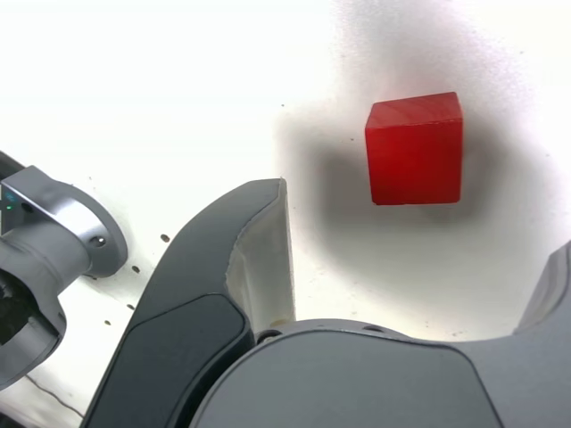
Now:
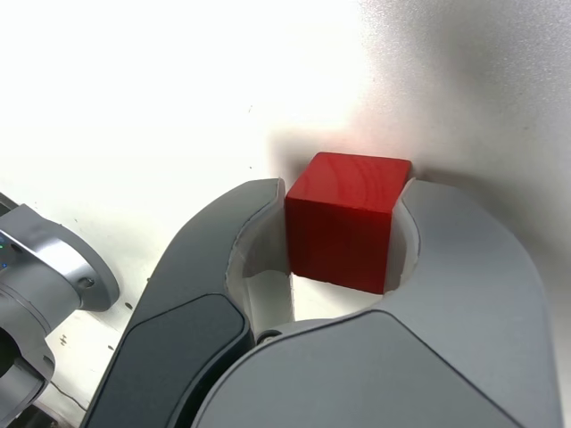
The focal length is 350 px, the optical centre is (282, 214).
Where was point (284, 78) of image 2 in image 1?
[322, 18]
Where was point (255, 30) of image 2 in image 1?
out of view
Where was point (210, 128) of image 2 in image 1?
[247, 70]
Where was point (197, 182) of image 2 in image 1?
[228, 125]
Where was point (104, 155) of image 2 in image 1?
[134, 105]
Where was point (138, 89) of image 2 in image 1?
[180, 35]
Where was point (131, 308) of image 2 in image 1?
[138, 273]
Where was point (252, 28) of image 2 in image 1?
out of view
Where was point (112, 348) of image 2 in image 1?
[110, 322]
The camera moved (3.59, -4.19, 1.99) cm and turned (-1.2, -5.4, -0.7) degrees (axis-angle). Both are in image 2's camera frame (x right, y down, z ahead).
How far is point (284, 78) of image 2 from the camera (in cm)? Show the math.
In image 1: (322, 18)
Lens distortion: small
Corrected for the turn = (322, 18) rotated by (1.2, 5.4, 0.7) degrees = (359, 6)
Disparity in x = 359 - 284 = 75 px
Pixels from centre = 359 - 282 = 77 px
Depth = (focal length * move right - pixels from centre * move ahead) / disparity = (350 * 3.59 - 77 * 1.99) / 75 = (1256.5 - 153.23) / 75 = 1103.27 / 75 = 14.7 cm
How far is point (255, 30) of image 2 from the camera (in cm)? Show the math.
In image 1: out of view, so can't triangulate
Estimated depth: about 13.8 cm
